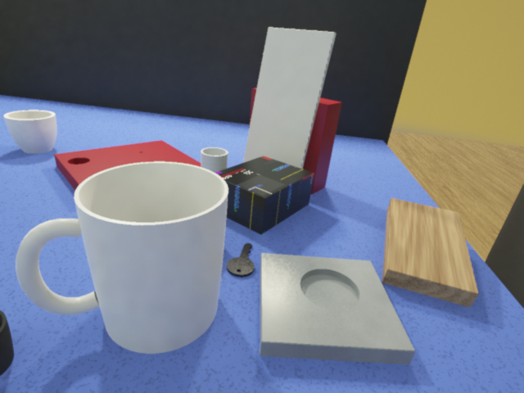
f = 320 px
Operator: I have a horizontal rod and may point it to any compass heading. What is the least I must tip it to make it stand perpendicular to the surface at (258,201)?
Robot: 0 deg
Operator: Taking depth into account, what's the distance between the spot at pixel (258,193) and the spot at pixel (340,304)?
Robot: 5.0 in
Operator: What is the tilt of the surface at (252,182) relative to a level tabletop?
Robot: 0 deg
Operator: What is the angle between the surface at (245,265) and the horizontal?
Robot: 0 deg
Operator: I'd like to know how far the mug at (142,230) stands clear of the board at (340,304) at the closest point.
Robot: 1.2 in
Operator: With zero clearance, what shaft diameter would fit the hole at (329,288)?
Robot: 1.8 in
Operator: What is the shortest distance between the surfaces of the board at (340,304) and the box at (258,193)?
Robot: 1.8 in
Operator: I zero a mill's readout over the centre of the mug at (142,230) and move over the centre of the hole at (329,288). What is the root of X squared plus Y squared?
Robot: 4.8 in
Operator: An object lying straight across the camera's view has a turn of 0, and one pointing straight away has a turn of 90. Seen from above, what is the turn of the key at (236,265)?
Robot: 71 deg
